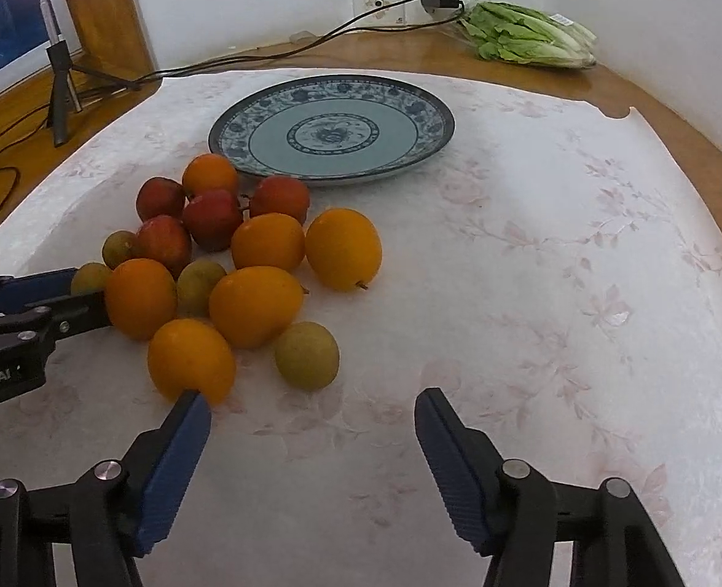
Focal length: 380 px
Operator: From where this photo was taken, how far away is the tripod at 59,86, in millimeters? Digits only.
Robot: 326
Operator: Please estimate how far the spot at pixel 464,117 lies from the spot at pixel 243,3. I need it in millimeters. Digits only.
Robot: 418
Operator: how far past the spot at pixel 292,549 is the spot at pixel 97,36, depth-wise
I need it in millimeters. Digits only.
Robot: 252
Operator: Please determine whether the spot at pixel 464,117 is closer to the camera than the spot at pixel 592,476.
Robot: No.
Operator: nearer the camera? the spot at pixel 243,3 or the spot at pixel 320,134
Robot: spot at pixel 320,134
Operator: depth from camera for the blue-patterned plate at 240,130
I need it in millimeters. Digits only.
Robot: 264
Operator: Report the depth value at the spot at pixel 515,112. I need it in millimeters. Digits only.
Robot: 293
